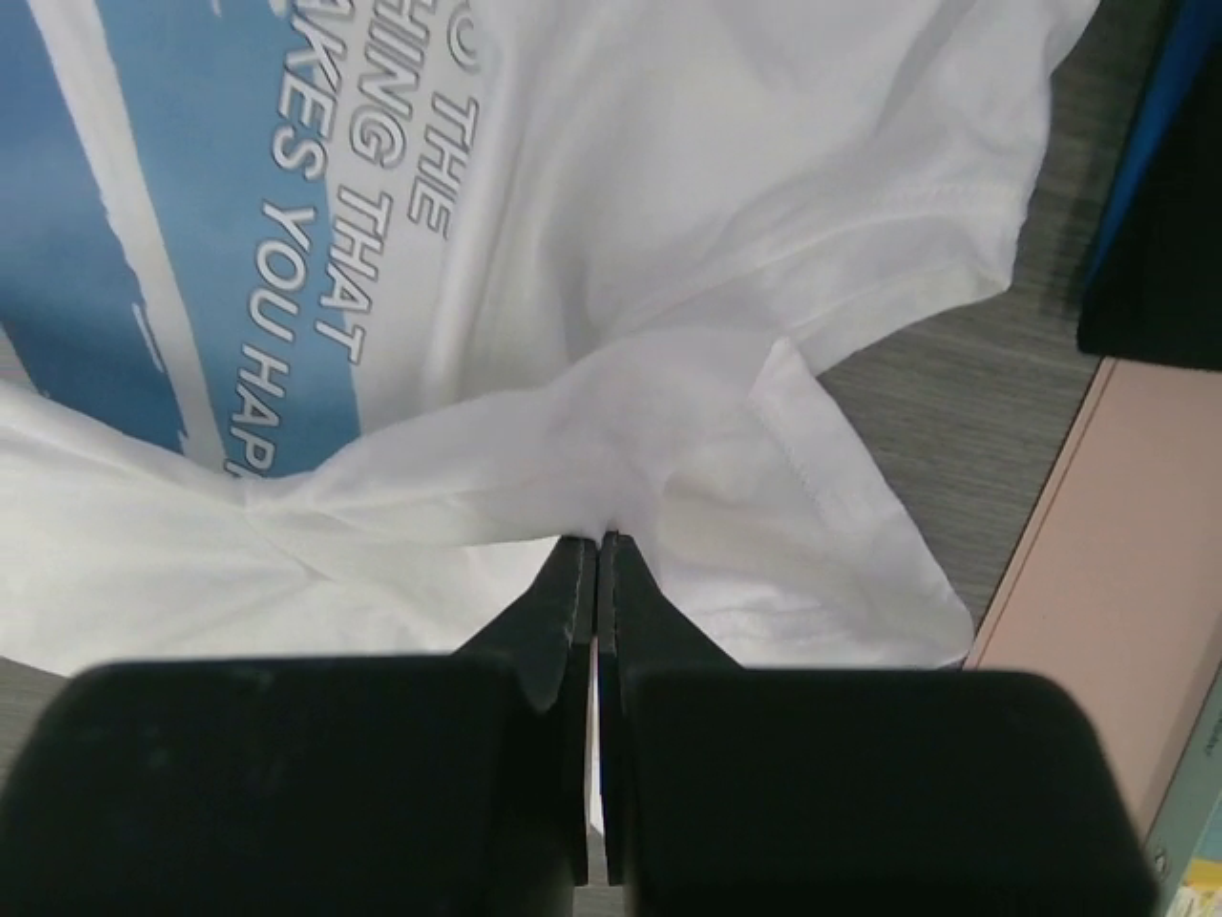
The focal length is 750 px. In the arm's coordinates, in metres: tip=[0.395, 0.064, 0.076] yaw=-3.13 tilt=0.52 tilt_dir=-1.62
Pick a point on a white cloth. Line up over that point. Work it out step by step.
White cloth: at (718, 191)
Spot straight below the gripper: (598, 504)
Error right in the image ≈ 0.029 m
Error up in the image ≈ 0.067 m
Image right, in the arm's axes = (cos(yaw), sin(yaw)) = (cos(-3.13), sin(-3.13)) = (-1.000, -0.012)
Image up, in the arm's axes = (-sin(yaw), cos(yaw)) = (0.012, -1.000)
Move = error right × image right + error up × image up = 0.029 × (-1.000, -0.012) + 0.067 × (0.012, -1.000) = (-0.028, -0.067) m
Target = tip + move = (0.395, 0.064) + (-0.028, -0.067) = (0.367, -0.003) m
Length of the move = √((-0.028)² + (-0.067)²) = 0.073 m
Already lined up (within 0.02 m)? 0.073 ≥ 0.02, so no
